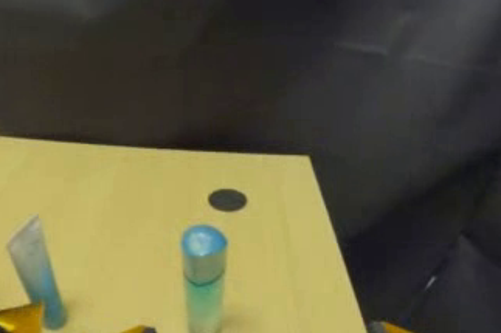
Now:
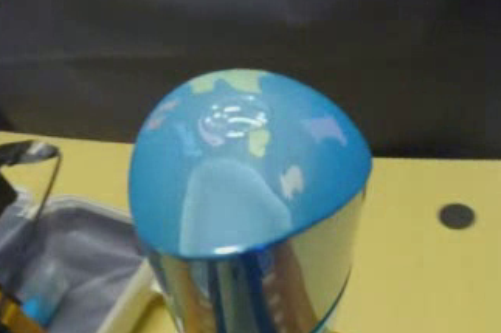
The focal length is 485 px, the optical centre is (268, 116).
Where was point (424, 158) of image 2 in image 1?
[202, 151]
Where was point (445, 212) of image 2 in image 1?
[217, 196]
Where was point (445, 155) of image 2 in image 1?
[224, 149]
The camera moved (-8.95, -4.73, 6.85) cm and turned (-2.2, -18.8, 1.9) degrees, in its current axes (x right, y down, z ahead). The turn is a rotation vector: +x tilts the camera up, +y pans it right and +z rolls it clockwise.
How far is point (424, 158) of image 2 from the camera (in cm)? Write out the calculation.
In image 1: (202, 151)
Lens distortion: too large to triangulate
Depth ≈ 81.8 cm
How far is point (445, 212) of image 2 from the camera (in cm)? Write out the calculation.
In image 1: (217, 196)
Lens distortion: too large to triangulate
Depth ≈ 67.4 cm
